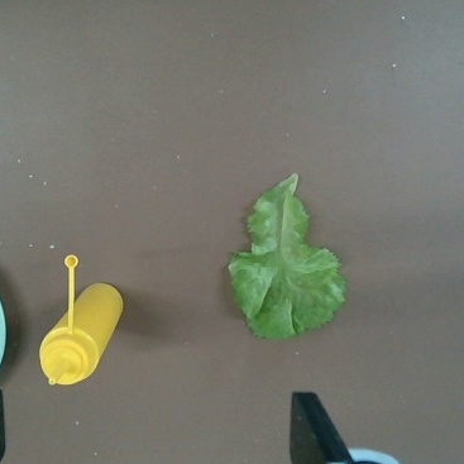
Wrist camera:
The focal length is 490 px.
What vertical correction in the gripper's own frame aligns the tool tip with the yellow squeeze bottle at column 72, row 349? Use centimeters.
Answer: Go 6.0 cm down.
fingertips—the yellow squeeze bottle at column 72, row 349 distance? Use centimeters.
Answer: Approximately 22.7 cm.
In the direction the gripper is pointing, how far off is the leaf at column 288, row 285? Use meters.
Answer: Estimated 0.342 m.
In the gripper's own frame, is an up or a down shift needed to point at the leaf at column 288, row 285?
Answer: You'd move down.
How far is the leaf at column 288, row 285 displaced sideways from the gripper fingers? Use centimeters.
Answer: Maybe 12.3 cm right.
